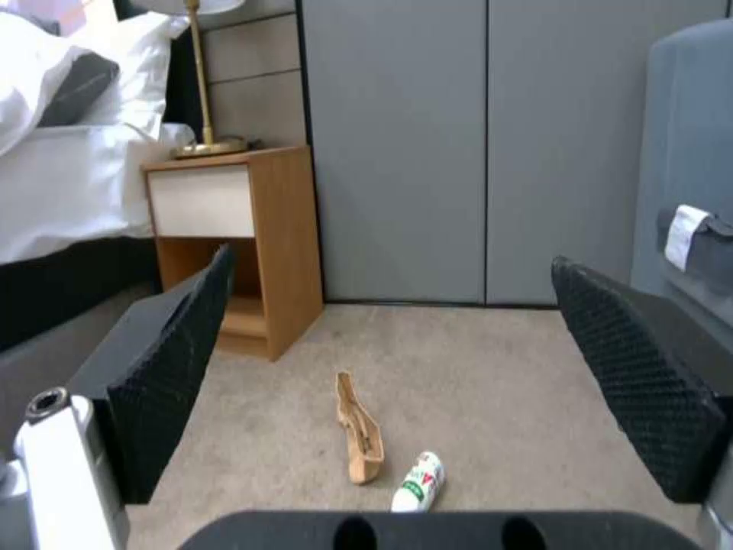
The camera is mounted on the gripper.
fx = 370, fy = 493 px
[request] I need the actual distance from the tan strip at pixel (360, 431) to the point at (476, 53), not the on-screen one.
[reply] The distance is about 835 mm.
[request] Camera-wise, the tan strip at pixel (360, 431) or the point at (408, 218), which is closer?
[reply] Should be the tan strip at pixel (360, 431).
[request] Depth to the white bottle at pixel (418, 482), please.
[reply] It's roughly 566 mm from the lens.
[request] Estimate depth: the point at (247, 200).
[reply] It's 934 mm away.
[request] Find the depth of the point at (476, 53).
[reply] It's 1047 mm away.
